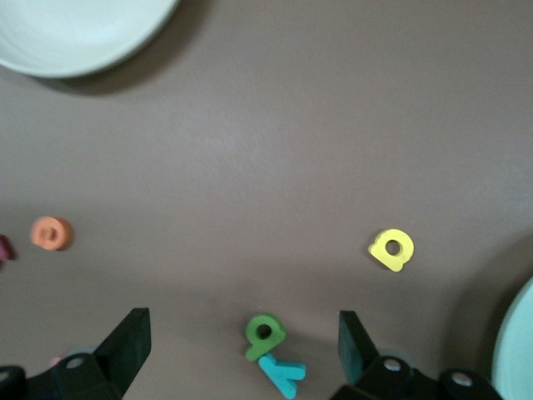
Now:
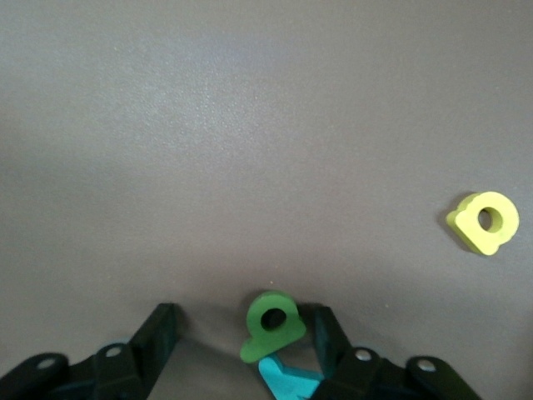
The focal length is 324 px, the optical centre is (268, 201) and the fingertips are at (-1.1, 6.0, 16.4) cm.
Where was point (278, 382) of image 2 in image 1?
[273, 371]
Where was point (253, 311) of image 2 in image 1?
[250, 326]
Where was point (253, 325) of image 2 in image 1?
[251, 335]
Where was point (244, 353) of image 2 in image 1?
[248, 355]
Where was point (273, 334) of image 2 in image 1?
[264, 341]
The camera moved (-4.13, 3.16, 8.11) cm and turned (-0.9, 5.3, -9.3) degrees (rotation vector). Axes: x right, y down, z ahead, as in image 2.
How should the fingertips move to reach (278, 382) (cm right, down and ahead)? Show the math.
Same point in image 1: (273, 371)
Lens distortion: small
Corrected for the turn = (273, 371) rotated by (0.9, -5.3, 9.3) degrees = (216, 362)
Parallax in x = 216 - 278 = -62 px
Pixels from centre = 216 - 268 = -52 px
Depth = (focal length × move right - pixels from centre × move ahead) / parallax = (324 × (-4.13) - (-52) × 8.11) / (-62) = (-1338.12 - (-421.72)) / (-62) = -916.4 / (-62) = 14.8 cm
Right of the camera = (x - centre x) × depth / focal length = (278 - 268) × 14.8 / 324 = 0.5 cm
Down from the camera = (y - centre y) × depth / focal length = (382 - 201) × 14.8 / 324 = 8.3 cm
From the fingertips = (right, down, depth) - fingertips = (0.5, 8.3, 14.8) - (-1.1, 6.0, 16.4) = (1.6, 2.3, -1.6) cm
Between the fingers? no
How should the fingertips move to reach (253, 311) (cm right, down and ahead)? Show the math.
Same point in image 1: (250, 326)
Lens distortion: small
Corrected for the turn = (250, 326) rotated by (0.9, -5.3, 9.3) degrees = (200, 315)
Parallax in x = 200 - 253 = -53 px
Pixels from centre = 200 - 268 = -68 px
Depth = (focal length × move right - pixels from centre × move ahead) / parallax = (324 × (-4.13) - (-68) × 8.11) / (-53) = (-1338.12 - (-551.48)) / (-53) = -786.64 / (-53) = 14.8 cm
Right of the camera = (x - centre x) × depth / focal length = (253 - 268) × 14.8 / 324 = -0.7 cm
Down from the camera = (y - centre y) × depth / focal length = (311 - 201) × 14.8 / 324 = 5.0 cm
From the fingertips = (right, down, depth) - fingertips = (-0.7, 5.0, 14.8) - (-1.1, 6.0, 16.4) = (0.4, -1.0, -1.6) cm
Between the fingers? maybe
